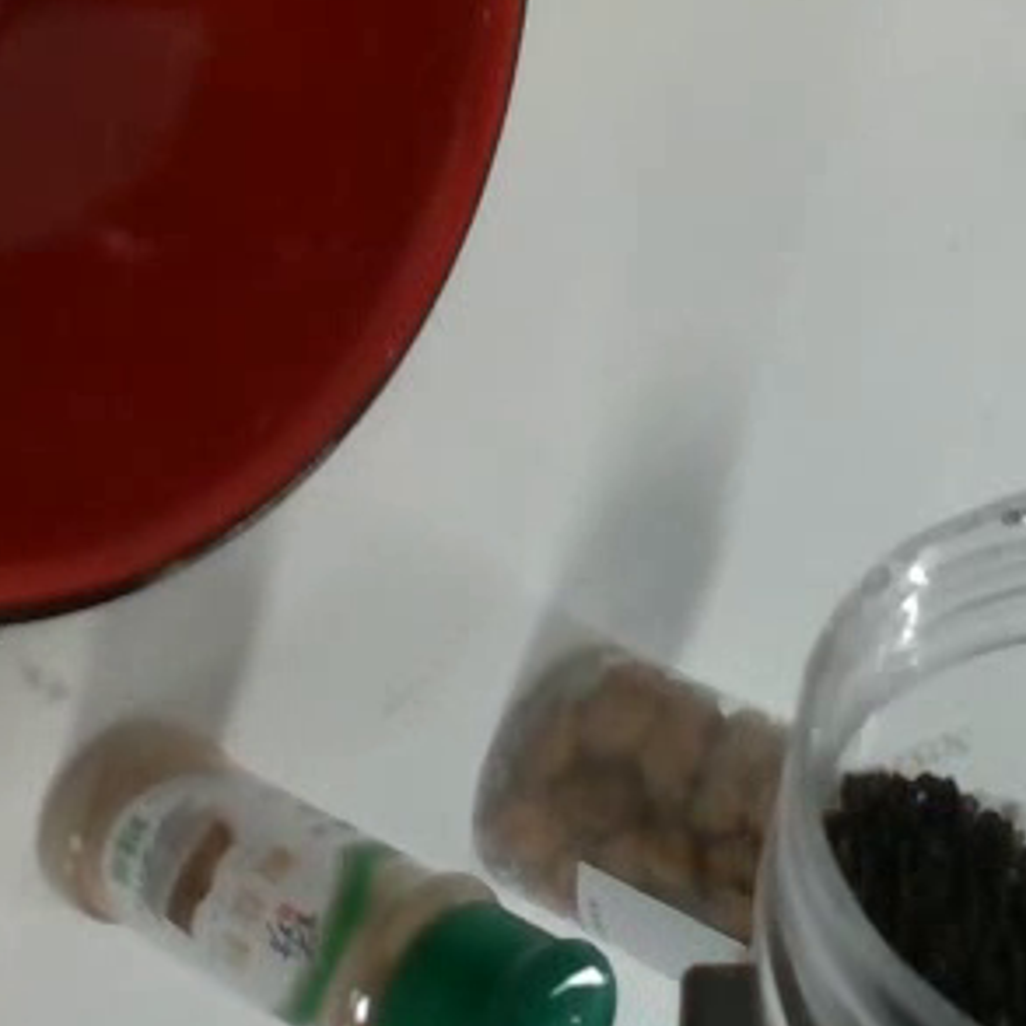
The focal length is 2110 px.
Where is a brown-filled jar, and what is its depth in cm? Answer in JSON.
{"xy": [646, 793], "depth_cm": 46.1}
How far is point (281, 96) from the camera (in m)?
0.304
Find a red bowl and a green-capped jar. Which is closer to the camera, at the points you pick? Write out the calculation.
Red bowl: pixel (15, 292), depth ≈ 29.4 cm
Green-capped jar: pixel (351, 950), depth ≈ 33.9 cm
Comparison: 29.4 < 33.9
Closer to the camera: red bowl
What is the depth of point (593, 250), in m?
0.437
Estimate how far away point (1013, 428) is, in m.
0.643
